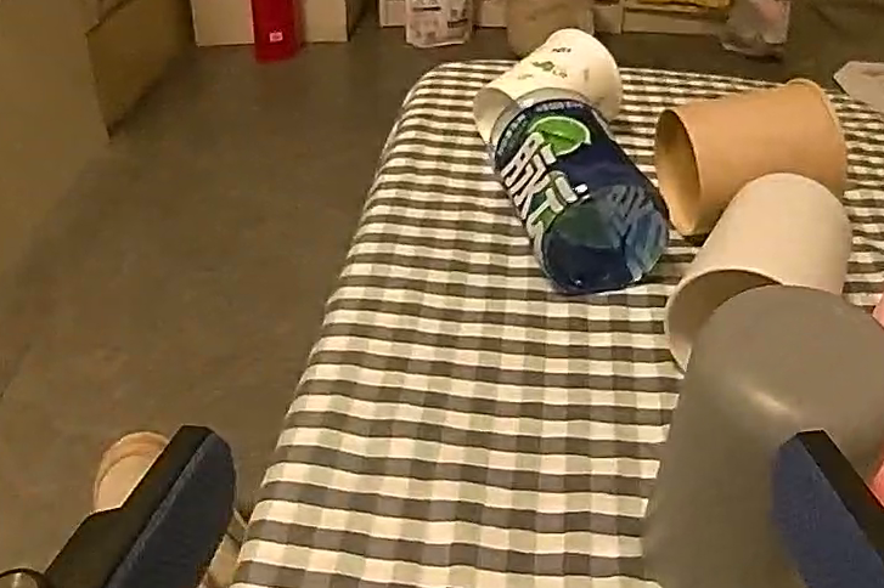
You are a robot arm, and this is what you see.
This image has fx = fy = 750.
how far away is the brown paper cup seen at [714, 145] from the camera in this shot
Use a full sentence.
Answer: The depth of the brown paper cup seen at [714, 145] is 37.6 cm.
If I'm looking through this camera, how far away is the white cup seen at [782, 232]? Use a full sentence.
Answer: Looking through the camera, the white cup seen at [782, 232] is about 30.5 cm away.
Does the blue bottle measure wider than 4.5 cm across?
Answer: yes
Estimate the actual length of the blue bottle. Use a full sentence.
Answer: The true length of the blue bottle, not its pixel size, is 11.6 cm.
